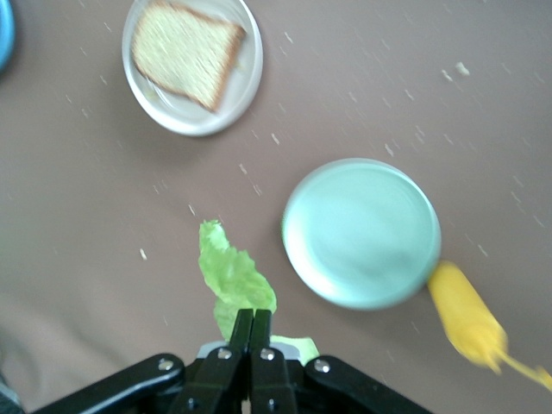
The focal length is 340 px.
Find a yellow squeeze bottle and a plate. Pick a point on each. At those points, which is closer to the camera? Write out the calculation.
Yellow squeeze bottle: pixel (474, 332), depth ≈ 30.8 cm
Plate: pixel (360, 232), depth ≈ 46.0 cm
Compare the depths: 30.8 < 46.0
Closer to the camera: yellow squeeze bottle
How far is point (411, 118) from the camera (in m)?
0.419
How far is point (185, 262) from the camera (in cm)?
54.6
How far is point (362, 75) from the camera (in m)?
0.422
